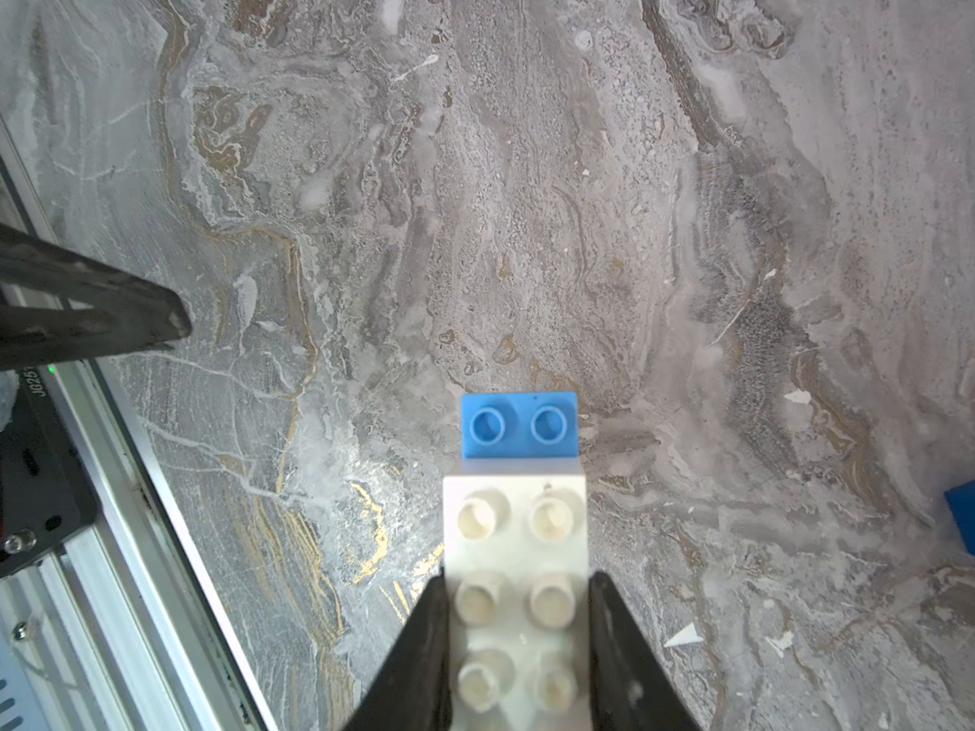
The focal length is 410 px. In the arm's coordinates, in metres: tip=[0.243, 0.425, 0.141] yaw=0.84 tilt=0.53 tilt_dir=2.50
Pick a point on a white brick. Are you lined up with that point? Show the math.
White brick: pixel (515, 512)
Where the gripper would land: (524, 600)
Offset right in the picture ≈ -0.001 m
Offset up in the picture ≈ 0.021 m
Picture right, in the arm's axes = (cos(yaw), sin(yaw)) = (cos(0.84), sin(0.84)) = (0.667, 0.745)
Picture up, in the arm's axes = (-sin(yaw), cos(yaw)) = (-0.745, 0.667)
Move = offset right × picture right + offset up × picture up = -0.001 × (0.667, 0.745) + 0.021 × (-0.745, 0.667) = (-0.016, 0.013) m
Target = tip + move = (0.243, 0.425) + (-0.016, 0.013) = (0.227, 0.438) m
Distance to move = √((-0.016)² + 0.013²) = 0.021 m
Lined up (within 0.02 m)? 0.021 ≥ 0.02, so no
